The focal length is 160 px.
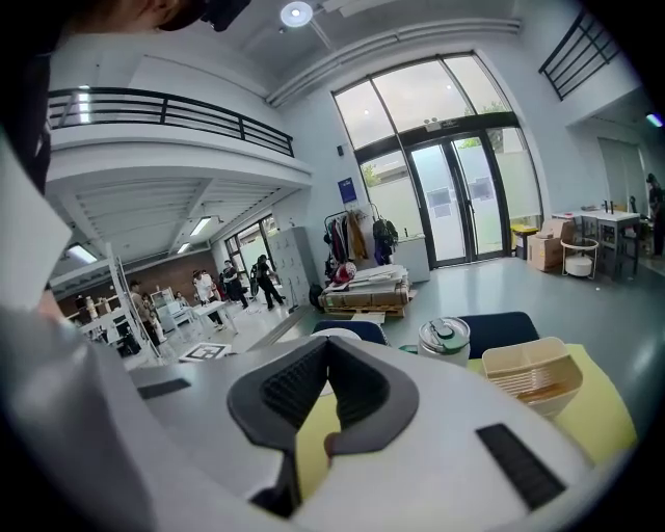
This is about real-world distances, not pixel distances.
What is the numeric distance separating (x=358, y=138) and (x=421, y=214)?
6.748ft

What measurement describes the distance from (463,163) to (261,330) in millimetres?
5175

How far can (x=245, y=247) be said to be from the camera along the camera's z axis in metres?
5.289

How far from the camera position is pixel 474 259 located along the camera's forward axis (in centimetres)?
243.8

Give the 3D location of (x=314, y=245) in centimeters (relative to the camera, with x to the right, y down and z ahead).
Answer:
(-38.6, -40.0, 366.9)

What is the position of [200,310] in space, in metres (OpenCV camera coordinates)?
(-3.057, 1.113, 2.982)

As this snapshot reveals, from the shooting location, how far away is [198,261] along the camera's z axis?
17.373 feet

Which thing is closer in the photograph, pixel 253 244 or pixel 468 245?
pixel 468 245

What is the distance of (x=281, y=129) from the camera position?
9.948 feet

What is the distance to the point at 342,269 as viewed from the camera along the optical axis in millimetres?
2376

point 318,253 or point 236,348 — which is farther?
point 318,253

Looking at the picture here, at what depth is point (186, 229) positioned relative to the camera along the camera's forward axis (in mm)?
3427

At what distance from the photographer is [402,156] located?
2.579 metres

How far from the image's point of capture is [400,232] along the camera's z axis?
297.9cm

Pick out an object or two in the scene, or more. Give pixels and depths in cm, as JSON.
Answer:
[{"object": "cup", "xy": [446, 338], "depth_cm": 21.1}]

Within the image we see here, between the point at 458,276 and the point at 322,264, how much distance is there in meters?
2.783

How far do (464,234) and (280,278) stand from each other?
13.759 feet
